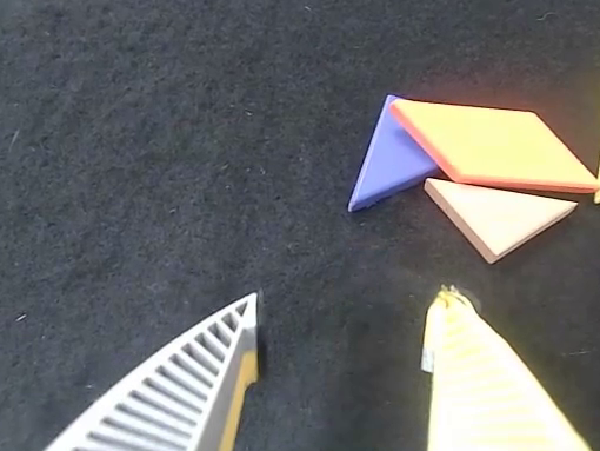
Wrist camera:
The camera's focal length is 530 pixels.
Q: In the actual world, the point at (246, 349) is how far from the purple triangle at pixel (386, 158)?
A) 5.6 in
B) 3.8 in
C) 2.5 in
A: B
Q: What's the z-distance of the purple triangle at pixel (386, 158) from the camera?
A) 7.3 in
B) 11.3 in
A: A
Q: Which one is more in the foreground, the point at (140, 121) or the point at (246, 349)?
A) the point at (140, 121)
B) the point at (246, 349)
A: B
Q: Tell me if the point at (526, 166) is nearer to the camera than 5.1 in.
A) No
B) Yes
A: A
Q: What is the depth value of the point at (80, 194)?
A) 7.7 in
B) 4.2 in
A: A
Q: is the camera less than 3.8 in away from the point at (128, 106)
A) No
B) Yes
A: A
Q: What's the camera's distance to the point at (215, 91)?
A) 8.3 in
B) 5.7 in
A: A
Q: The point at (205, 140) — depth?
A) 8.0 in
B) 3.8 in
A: A
